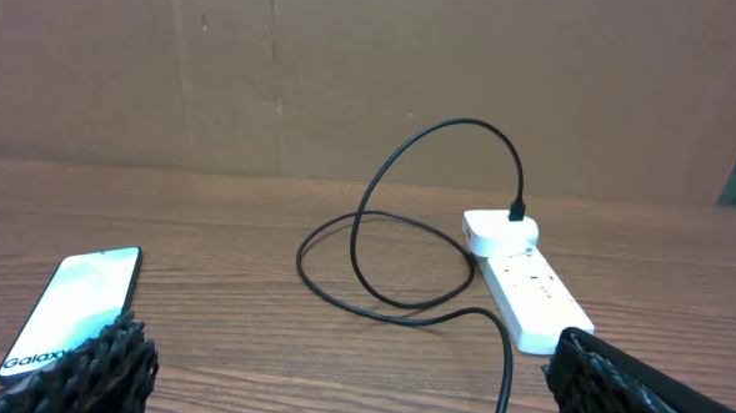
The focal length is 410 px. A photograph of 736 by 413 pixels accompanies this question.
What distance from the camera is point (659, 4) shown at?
0.491 m

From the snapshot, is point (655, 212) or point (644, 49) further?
point (655, 212)

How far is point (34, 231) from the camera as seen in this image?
46.6cm

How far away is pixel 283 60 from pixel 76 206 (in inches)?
13.31

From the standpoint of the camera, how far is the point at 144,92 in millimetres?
603

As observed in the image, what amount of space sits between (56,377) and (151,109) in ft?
2.091

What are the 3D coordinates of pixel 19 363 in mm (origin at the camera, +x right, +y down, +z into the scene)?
(-257, 116, 293)

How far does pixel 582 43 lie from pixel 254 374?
1.764 ft

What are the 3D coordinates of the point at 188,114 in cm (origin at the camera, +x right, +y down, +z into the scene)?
(-27.6, -14.2, 61.1)

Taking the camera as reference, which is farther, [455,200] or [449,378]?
[455,200]

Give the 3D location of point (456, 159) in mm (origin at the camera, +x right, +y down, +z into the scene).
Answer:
(131, -71, 604)

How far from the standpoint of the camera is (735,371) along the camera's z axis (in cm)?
32.4

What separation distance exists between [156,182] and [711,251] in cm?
73.5

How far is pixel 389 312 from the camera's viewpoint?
0.368m

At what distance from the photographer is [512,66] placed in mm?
539

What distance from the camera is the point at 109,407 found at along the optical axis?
82 mm

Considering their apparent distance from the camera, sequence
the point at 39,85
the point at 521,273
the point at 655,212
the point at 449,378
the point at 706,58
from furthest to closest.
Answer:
the point at 39,85 > the point at 655,212 > the point at 706,58 > the point at 521,273 > the point at 449,378

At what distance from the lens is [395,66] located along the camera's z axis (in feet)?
1.814

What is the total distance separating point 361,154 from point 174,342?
376 mm

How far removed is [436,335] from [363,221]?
20.3 centimetres

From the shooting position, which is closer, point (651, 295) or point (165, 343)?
point (165, 343)

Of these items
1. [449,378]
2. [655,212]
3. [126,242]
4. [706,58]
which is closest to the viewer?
[449,378]

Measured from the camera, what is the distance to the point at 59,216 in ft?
1.632
